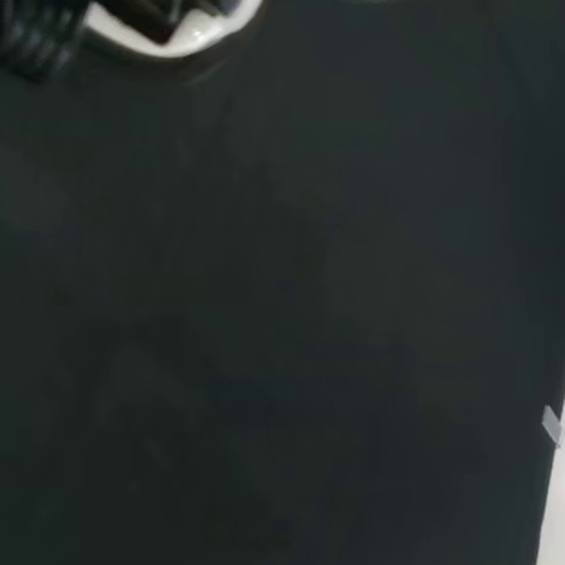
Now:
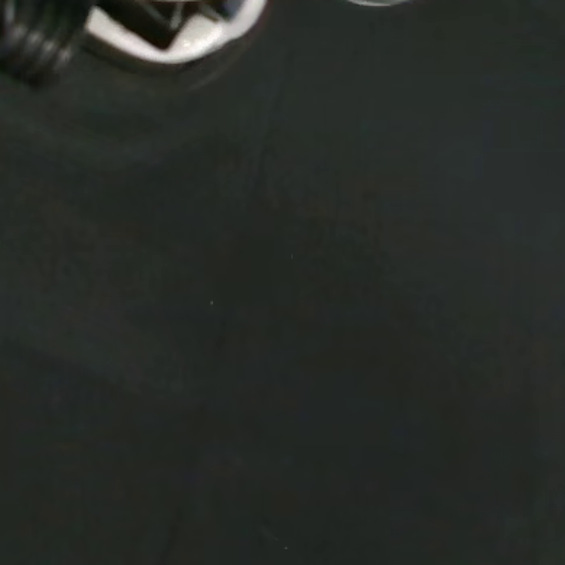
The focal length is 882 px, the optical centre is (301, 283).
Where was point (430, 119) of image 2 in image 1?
[382, 93]
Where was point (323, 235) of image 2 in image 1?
[267, 176]
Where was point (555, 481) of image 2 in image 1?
[395, 457]
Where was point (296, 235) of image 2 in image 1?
[243, 169]
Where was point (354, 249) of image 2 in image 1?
[289, 198]
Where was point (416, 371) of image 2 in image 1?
[312, 329]
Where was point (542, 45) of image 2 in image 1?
[486, 54]
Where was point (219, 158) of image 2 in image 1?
[194, 71]
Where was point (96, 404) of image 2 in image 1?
[26, 285]
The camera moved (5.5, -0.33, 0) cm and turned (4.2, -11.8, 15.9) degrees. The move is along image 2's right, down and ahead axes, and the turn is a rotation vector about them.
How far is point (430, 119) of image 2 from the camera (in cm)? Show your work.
Match in image 1: (382, 93)
Lens distortion: small
Without the rotation = (382, 93) rotated by (-4.2, 11.8, -15.9) degrees = (518, 113)
Disparity in x = 518 - 430 = 88 px
Pixels from centre = 518 - 301 = 217 px
Depth = (focal length * move right - pixels from centre * move ahead) / disparity = (882 * 5.5 - 217 * 0) / 88 = (4851 - 0) / 88 = 4851 / 88 = 55.1 cm
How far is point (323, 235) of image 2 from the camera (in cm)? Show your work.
Match in image 1: (267, 176)
Lens distortion: small
Without the rotation = (267, 176) rotated by (-4.2, 11.8, -15.9) degrees = (428, 228)
Disparity in x = 428 - 323 = 105 px
Pixels from centre = 428 - 301 = 127 px
Depth = (focal length * move right - pixels from centre * move ahead) / disparity = (882 * 5.5 - 127 * 0) / 105 = (4851 - 0) / 105 = 4851 / 105 = 46.2 cm
